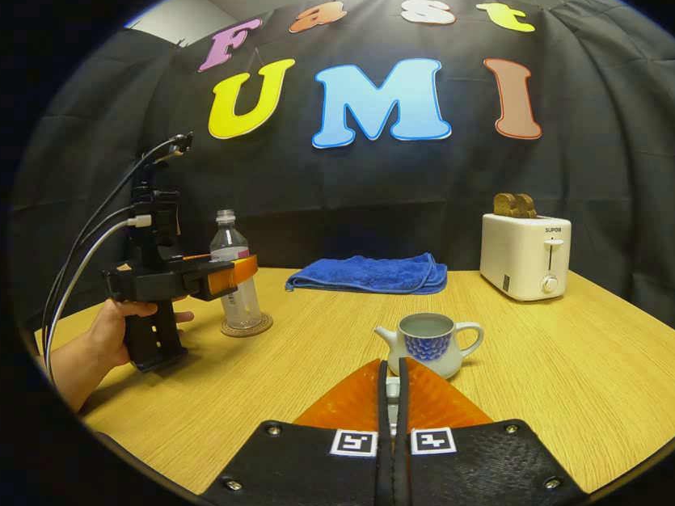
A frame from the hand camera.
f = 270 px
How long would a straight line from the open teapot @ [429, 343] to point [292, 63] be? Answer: 87.6 centimetres
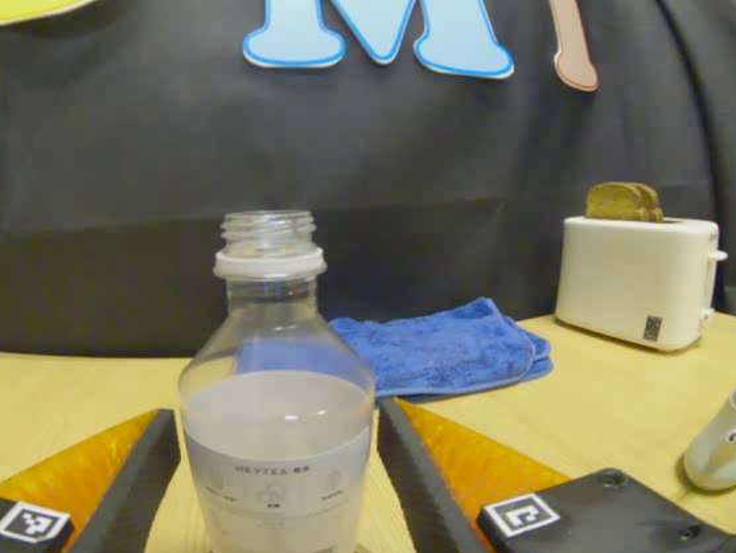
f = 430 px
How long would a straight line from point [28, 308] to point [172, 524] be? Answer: 36.3 centimetres
